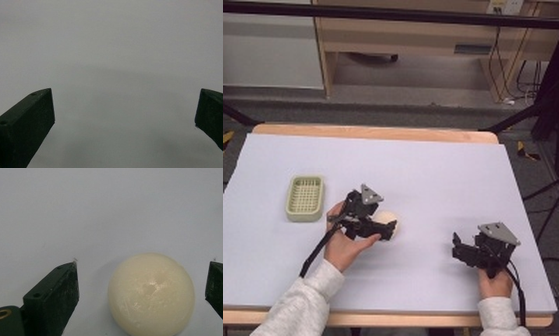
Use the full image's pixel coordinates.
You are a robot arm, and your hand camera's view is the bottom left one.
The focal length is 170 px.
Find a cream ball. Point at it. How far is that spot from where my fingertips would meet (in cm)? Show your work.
Where the fingertips would meet: pixel (139, 273), depth ≈ 11.4 cm
Cream ball: pixel (150, 296), depth ≈ 11.8 cm
Ahead = object depth − fingertip depth = 11.8 − 11.4 = 0.4 cm
Right of the fingertips ≈ 0.9 cm
Down from the fingertips ≈ 1.7 cm
Total distance = √(ahead² + right² + down²) = √(0.4² + 0.9² + 1.7²) = 2.0 cm
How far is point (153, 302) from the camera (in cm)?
11.6
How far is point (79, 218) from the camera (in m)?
0.200
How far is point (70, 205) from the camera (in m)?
0.210
